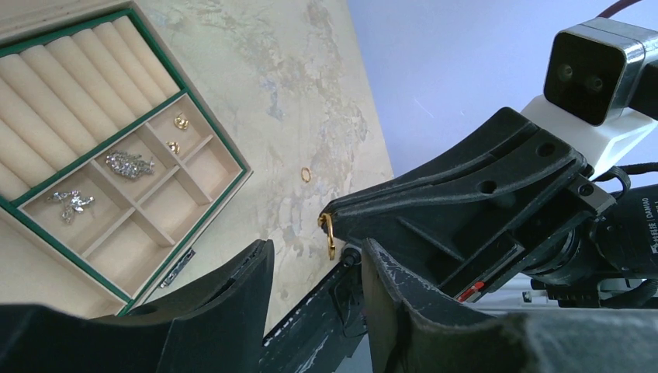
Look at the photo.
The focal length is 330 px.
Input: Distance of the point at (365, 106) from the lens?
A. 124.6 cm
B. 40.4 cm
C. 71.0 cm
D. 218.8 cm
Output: C. 71.0 cm
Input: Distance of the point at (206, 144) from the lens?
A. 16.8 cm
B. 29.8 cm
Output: B. 29.8 cm
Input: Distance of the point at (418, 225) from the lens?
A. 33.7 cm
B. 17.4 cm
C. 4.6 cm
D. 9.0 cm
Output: B. 17.4 cm
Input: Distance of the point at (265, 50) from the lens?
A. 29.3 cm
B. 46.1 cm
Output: B. 46.1 cm
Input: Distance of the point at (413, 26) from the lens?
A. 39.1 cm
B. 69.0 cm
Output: B. 69.0 cm
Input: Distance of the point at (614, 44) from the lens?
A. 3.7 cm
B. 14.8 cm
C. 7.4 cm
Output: B. 14.8 cm
